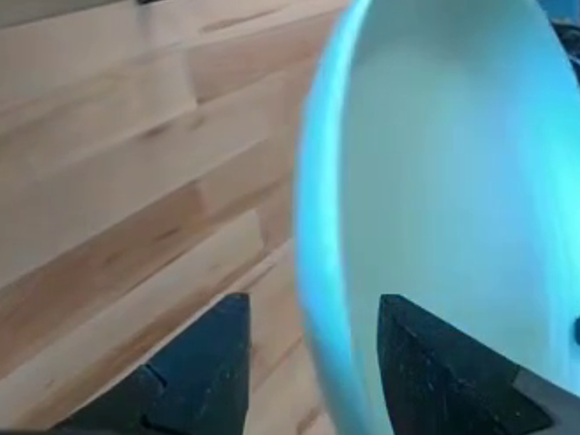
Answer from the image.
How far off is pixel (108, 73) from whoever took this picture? About 32.9 cm.
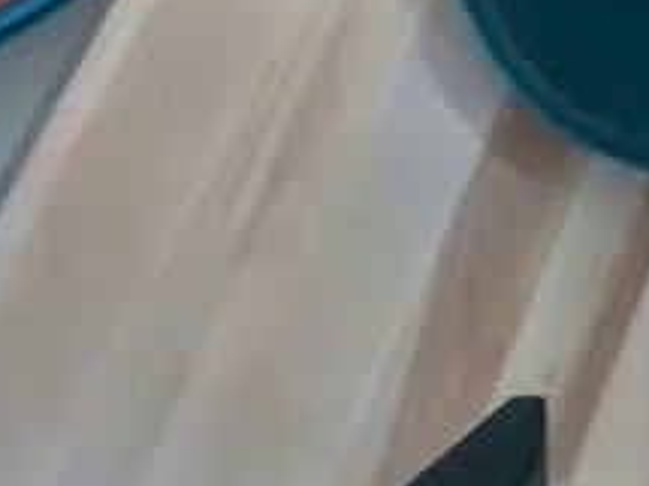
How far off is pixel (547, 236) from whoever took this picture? About 39.5 cm.
